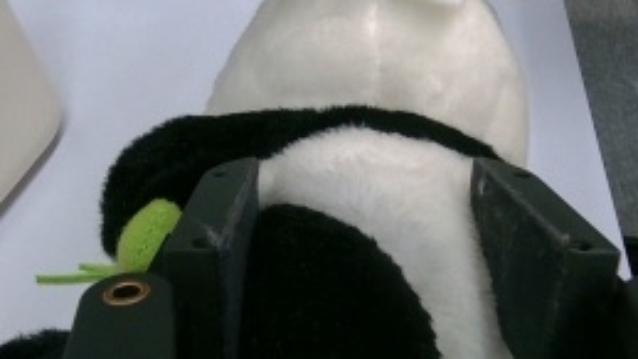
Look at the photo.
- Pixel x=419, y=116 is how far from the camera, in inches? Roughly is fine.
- 5 in
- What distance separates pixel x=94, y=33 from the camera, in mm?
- 360 mm
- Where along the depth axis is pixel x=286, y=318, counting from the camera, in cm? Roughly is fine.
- 9 cm
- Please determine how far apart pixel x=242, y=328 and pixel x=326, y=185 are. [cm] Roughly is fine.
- 4 cm
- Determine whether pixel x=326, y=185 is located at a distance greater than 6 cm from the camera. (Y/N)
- Y
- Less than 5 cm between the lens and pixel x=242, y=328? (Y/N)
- N
